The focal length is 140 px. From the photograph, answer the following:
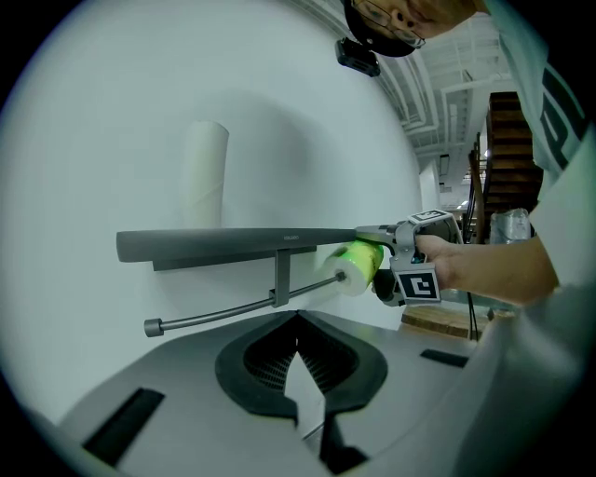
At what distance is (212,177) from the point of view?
104 millimetres

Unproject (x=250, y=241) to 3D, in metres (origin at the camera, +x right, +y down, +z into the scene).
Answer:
(-0.040, 0.002, 0.113)

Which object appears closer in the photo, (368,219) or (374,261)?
(374,261)

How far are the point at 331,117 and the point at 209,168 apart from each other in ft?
1.306

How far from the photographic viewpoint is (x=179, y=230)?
80 millimetres

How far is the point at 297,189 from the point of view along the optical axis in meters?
0.260

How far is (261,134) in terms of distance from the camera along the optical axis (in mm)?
205

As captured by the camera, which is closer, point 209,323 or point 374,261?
point 209,323

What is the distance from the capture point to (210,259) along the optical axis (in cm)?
17.1

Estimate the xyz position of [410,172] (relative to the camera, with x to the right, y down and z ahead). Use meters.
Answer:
(1.174, -0.692, 1.159)

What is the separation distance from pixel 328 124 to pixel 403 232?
1.103 feet

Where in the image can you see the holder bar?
[224,312]

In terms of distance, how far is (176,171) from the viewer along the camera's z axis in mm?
137

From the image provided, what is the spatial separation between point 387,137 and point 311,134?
798mm

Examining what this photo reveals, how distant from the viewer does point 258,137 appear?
20.3cm

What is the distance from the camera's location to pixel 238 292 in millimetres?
199

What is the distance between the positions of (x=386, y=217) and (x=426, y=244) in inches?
19.37
